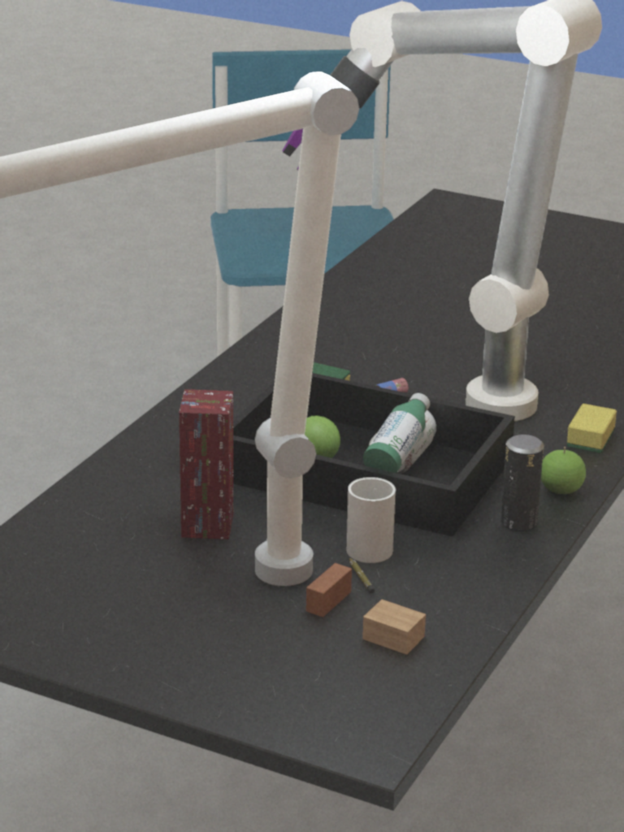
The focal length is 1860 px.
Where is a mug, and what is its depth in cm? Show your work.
Position in the image: (370, 520)
Edge pixels: (369, 562), (372, 478)
Apparent size = sqrt((372 - 369)**2 + (562 - 478)**2) = 84 px
Real size ~ 11.8 cm
Depth = focal length * real size / apparent size = 1860 * 11.8 / 84 = 261.3 cm
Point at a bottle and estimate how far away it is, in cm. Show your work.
Position in the image: (398, 435)
Edge pixels: (384, 423), (414, 443)
Apparent size = sqrt((414 - 384)**2 + (443 - 423)**2) = 36 px
Real size ~ 5.3 cm
Depth = focal length * real size / apparent size = 1860 * 5.3 / 36 = 273.8 cm
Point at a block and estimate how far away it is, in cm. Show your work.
Position in the image: (328, 590)
Edge pixels: (306, 609), (351, 569)
Apparent size = sqrt((351 - 306)**2 + (609 - 569)**2) = 60 px
Real size ~ 8.3 cm
Depth = focal length * real size / apparent size = 1860 * 8.3 / 60 = 257.3 cm
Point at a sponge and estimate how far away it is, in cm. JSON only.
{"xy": [591, 428], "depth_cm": 289.0}
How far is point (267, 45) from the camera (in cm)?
741.9
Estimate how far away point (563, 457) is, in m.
2.752
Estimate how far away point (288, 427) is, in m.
2.442
